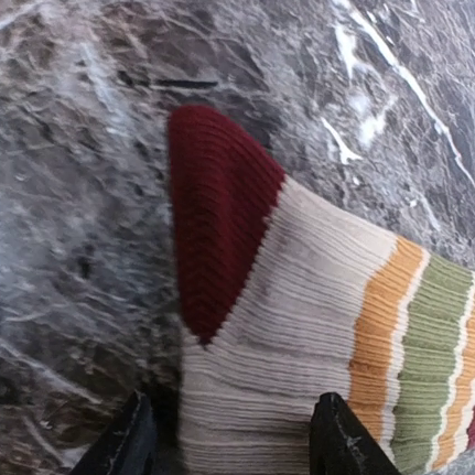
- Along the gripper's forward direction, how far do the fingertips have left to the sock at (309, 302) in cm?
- I'd say 2.4 cm.
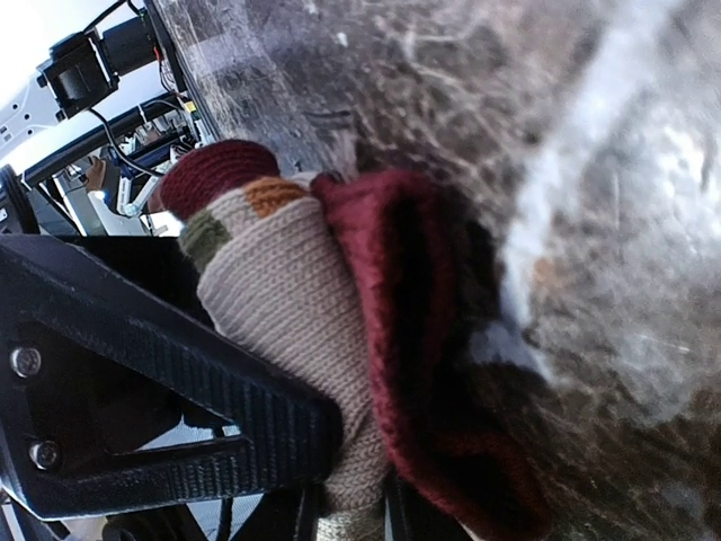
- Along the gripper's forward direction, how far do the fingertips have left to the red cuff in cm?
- I'd say 1.8 cm.
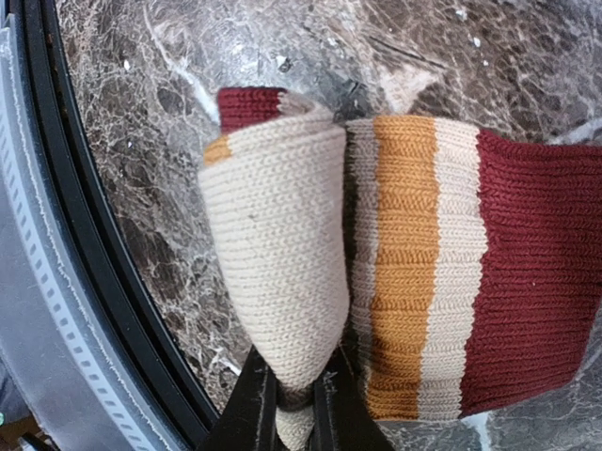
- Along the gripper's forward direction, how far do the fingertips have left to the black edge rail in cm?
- I'd say 4.3 cm.
